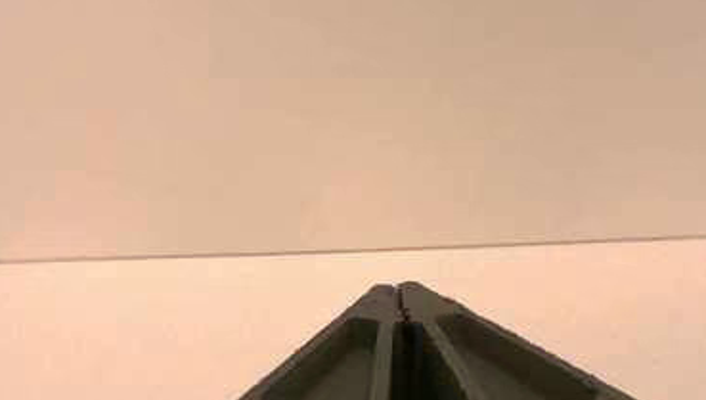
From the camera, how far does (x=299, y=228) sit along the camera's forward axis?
73.0cm

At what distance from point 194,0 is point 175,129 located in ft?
0.363

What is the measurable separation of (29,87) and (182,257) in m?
0.198

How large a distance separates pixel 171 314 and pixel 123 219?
98 millimetres

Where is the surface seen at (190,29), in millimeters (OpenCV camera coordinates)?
(-123, -129, 623)

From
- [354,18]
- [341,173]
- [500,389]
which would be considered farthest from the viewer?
[341,173]

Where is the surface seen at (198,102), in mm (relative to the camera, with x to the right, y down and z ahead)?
(-123, -78, 657)

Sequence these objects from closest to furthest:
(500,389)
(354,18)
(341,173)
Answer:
1. (500,389)
2. (354,18)
3. (341,173)

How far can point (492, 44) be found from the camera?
646mm

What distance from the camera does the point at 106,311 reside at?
68.4 centimetres

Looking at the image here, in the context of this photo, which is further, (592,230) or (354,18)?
(592,230)

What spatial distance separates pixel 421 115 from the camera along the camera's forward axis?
67.6cm

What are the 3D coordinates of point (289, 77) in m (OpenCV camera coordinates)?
(-0.050, -0.097, 0.649)

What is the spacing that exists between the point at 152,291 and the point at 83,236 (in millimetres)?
82

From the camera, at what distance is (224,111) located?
663 mm

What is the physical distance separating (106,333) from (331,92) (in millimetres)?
264

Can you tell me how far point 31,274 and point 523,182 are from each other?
17.04 inches

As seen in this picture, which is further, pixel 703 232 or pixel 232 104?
pixel 703 232

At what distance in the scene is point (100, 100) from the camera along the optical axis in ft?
2.134

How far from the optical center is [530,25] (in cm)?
64.0

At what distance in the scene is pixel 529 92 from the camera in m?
0.672

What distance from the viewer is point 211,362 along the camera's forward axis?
0.641 meters
